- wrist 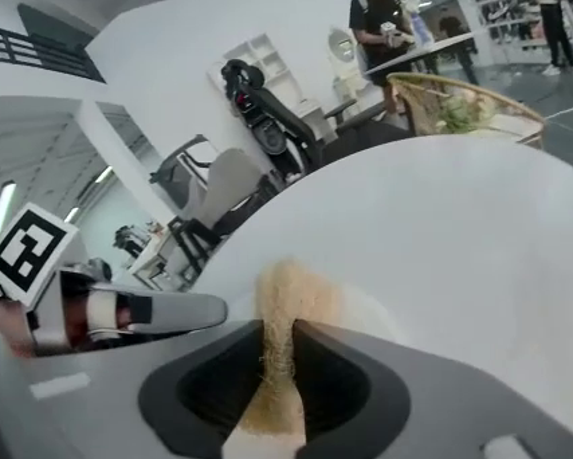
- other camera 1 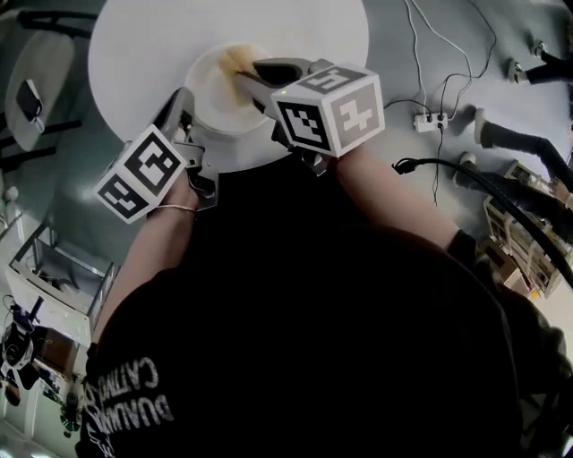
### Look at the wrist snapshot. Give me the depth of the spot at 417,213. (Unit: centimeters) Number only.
19.5

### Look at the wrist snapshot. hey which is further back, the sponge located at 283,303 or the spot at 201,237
spot at 201,237

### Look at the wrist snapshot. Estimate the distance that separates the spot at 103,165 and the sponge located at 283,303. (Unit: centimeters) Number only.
482.4

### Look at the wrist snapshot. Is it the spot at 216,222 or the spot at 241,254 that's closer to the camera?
spot at 241,254

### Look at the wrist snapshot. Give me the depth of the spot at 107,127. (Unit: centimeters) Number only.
171.2

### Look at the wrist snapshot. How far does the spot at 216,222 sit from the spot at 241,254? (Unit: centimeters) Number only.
82.4

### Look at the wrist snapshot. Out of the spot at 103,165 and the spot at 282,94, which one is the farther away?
spot at 103,165

